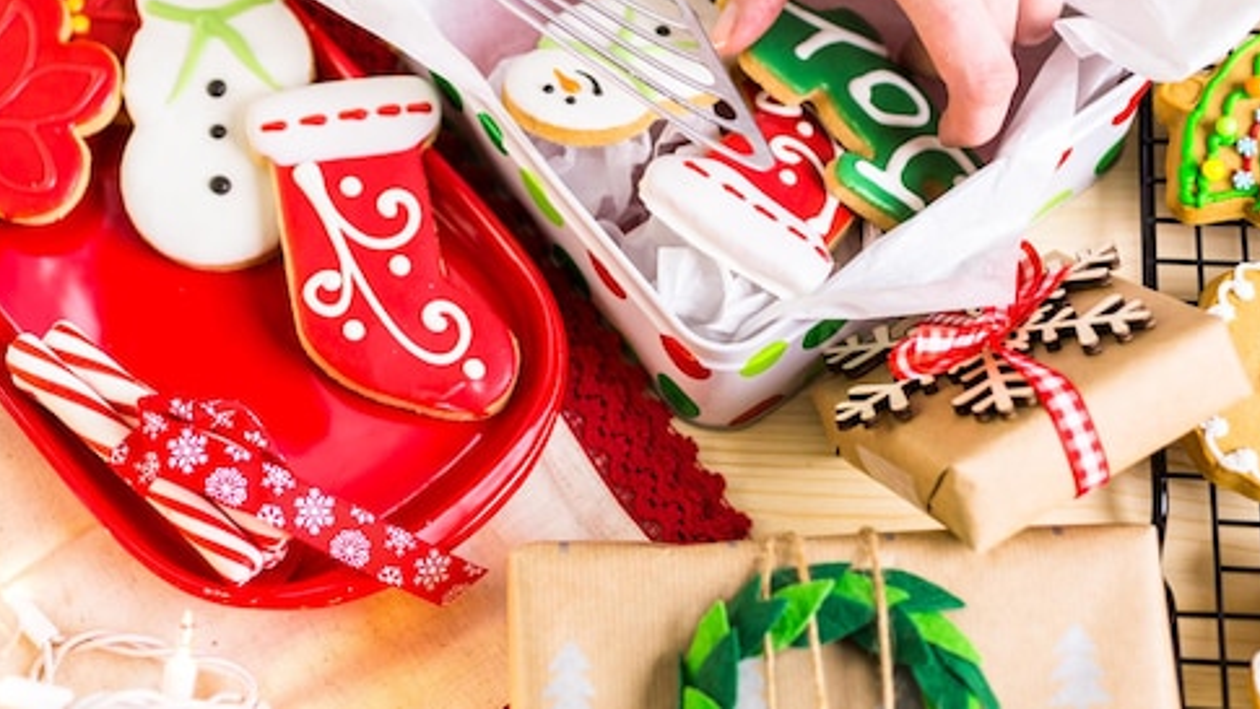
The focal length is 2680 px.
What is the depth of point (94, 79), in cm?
80.3
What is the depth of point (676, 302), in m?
0.779
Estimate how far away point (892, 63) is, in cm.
82.0
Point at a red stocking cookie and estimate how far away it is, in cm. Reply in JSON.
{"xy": [378, 250], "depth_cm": 78.7}
